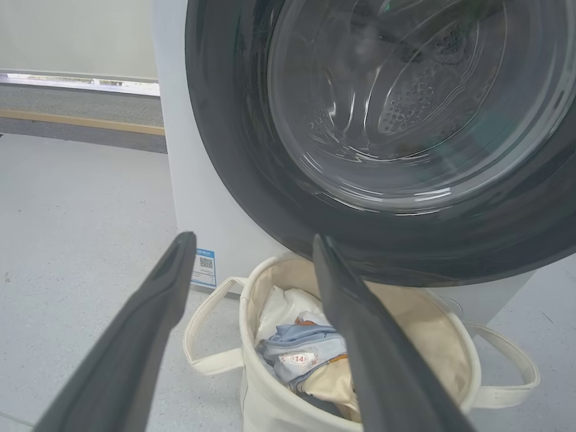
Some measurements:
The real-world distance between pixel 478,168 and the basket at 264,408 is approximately 387 mm.
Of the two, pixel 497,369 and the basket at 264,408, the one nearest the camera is the basket at 264,408.
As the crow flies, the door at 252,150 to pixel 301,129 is 75 mm.
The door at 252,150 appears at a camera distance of 397 mm.
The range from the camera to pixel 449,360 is 401 mm.
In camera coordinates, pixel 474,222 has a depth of 393 mm.
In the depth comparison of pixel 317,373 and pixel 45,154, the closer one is pixel 317,373.
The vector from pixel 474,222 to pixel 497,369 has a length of 376 mm.
